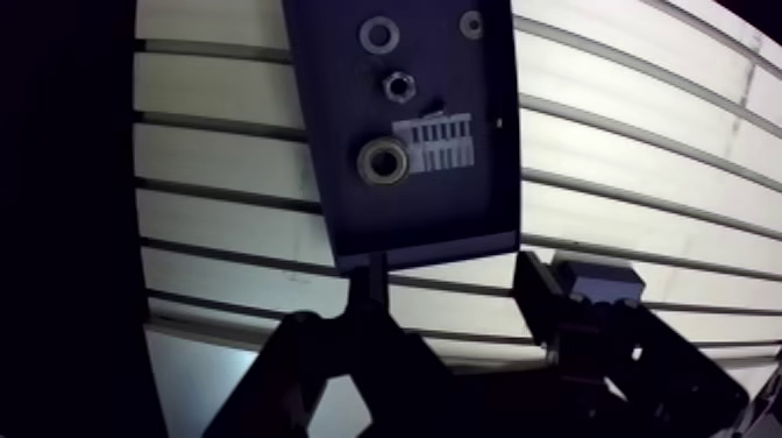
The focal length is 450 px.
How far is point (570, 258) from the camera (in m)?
0.33
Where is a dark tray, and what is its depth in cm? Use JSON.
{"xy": [413, 139], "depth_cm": 27.9}
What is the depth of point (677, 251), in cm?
33.6
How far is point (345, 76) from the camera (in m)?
0.26
